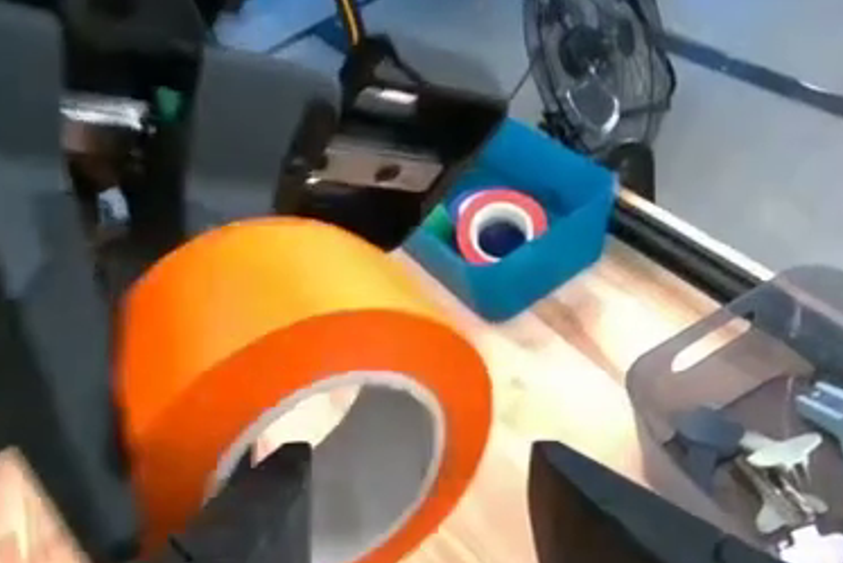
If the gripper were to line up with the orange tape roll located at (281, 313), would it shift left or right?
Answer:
left
